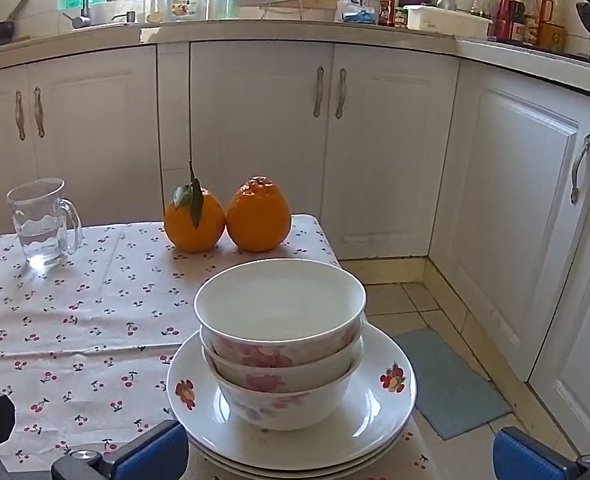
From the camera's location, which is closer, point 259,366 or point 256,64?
point 259,366

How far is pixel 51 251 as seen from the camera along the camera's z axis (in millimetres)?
558

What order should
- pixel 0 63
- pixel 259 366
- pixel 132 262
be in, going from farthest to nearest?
pixel 0 63, pixel 132 262, pixel 259 366

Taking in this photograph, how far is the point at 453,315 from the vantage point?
1.384 metres

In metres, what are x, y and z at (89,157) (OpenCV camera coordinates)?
(-0.580, -0.247, 1.251)

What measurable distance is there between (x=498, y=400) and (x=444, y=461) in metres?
0.267

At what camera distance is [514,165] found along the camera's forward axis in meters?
1.057

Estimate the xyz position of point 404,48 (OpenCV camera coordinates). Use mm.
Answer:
(291, -552, 1248)

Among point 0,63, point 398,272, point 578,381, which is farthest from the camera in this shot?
point 398,272

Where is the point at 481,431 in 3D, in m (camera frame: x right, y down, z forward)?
(0.445, 0.449, 1.007)

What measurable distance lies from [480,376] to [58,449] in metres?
1.134

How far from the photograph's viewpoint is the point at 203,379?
0.358 m

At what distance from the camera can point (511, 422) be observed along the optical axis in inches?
40.35

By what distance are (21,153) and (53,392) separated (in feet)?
3.562

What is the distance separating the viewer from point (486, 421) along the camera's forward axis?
1033mm

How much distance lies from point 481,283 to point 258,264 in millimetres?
1043

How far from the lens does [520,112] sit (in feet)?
3.331

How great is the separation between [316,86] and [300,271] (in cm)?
103.1

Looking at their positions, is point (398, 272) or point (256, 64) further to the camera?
point (398, 272)

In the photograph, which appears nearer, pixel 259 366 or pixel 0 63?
pixel 259 366

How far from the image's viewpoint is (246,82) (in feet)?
4.071

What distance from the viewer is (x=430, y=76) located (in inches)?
50.97

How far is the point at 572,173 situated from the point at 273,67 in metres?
0.798
